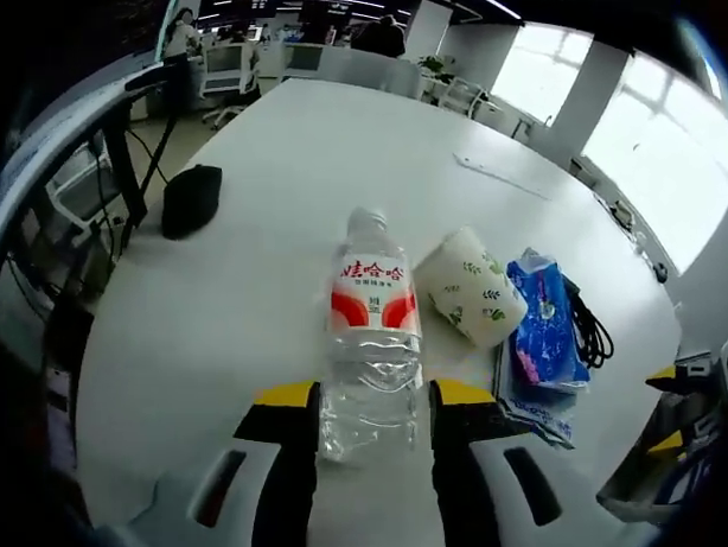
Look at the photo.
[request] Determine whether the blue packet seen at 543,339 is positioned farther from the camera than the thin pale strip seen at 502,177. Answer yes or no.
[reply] no
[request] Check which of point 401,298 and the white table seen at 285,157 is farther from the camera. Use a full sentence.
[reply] Comparing how far point 401,298 and the white table seen at 285,157 are from the camera, the farther is the white table seen at 285,157.
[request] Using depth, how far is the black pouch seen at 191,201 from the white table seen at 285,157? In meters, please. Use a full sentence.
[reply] The segment joining the black pouch seen at 191,201 and the white table seen at 285,157 has a length of 0.156 meters.
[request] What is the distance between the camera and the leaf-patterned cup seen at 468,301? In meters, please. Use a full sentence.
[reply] The distance from the camera to the leaf-patterned cup seen at 468,301 is 0.152 meters.
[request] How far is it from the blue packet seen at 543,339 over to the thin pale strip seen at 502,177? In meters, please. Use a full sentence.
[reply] The distance from the blue packet seen at 543,339 to the thin pale strip seen at 502,177 is 0.417 meters.
